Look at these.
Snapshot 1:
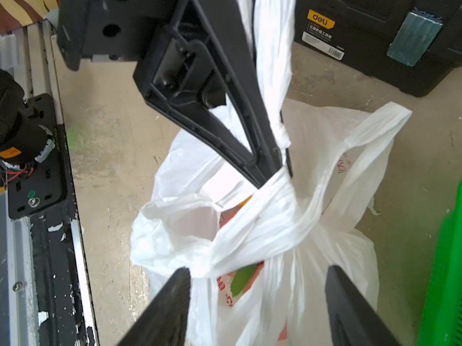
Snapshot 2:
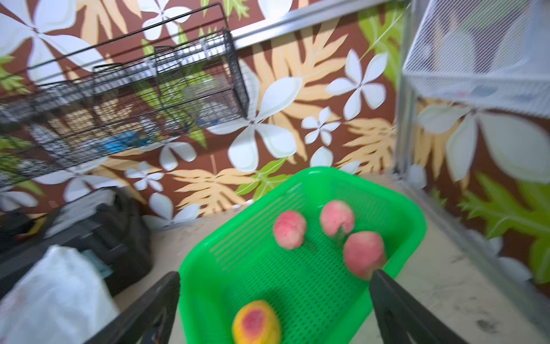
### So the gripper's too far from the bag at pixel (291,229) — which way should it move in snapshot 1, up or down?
up

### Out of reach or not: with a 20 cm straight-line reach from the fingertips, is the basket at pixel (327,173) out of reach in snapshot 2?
yes

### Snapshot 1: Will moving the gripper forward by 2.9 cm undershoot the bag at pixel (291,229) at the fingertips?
no

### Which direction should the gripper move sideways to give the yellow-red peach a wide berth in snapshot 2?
right

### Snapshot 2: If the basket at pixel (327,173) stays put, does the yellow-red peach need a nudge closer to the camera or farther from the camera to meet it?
farther

